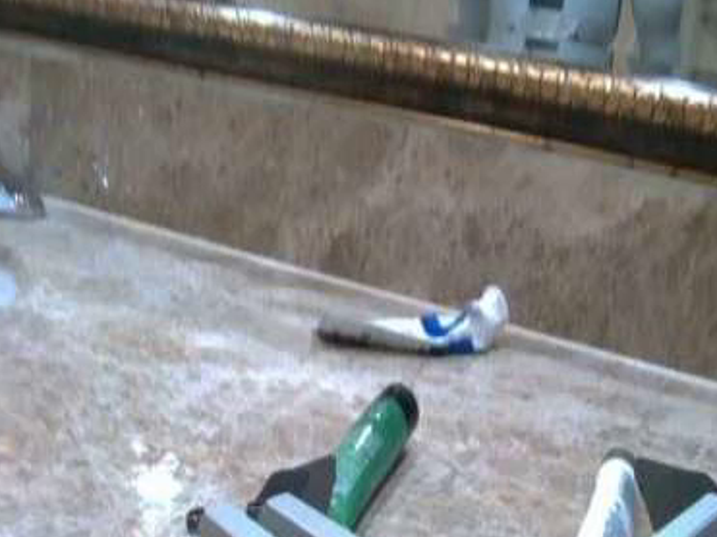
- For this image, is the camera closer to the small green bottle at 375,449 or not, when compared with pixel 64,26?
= Yes
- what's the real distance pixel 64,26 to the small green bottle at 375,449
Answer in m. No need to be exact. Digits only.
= 0.57
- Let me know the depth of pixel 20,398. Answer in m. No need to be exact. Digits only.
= 0.35
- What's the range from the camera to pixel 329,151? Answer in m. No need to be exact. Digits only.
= 0.61
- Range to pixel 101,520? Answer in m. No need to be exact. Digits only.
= 0.27
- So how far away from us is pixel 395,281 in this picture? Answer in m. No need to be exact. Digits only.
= 0.59
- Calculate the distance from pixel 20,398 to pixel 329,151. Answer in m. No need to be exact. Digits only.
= 0.32
